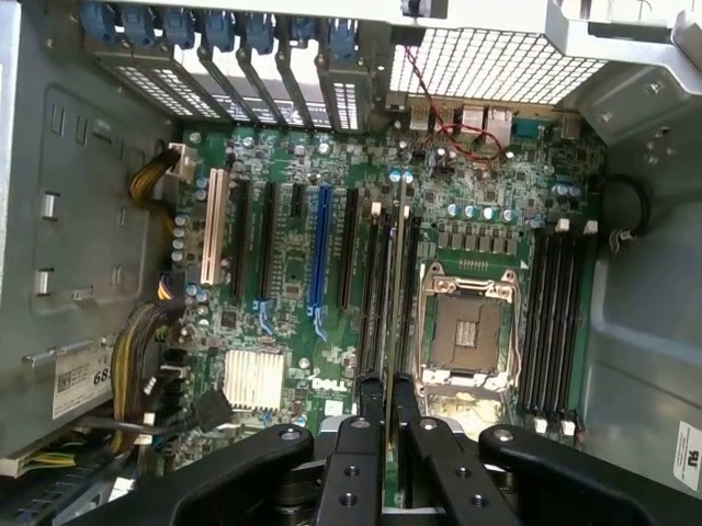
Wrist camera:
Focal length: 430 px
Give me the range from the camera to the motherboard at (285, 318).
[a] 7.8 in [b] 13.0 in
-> [b] 13.0 in
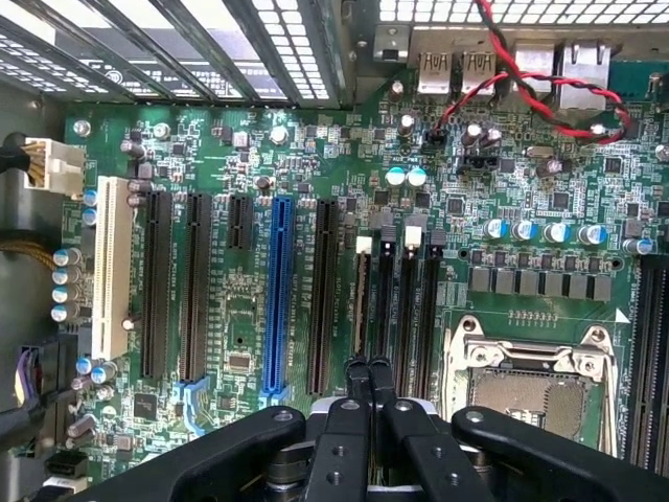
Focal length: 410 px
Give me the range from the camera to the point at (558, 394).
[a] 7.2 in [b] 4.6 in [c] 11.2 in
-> [a] 7.2 in
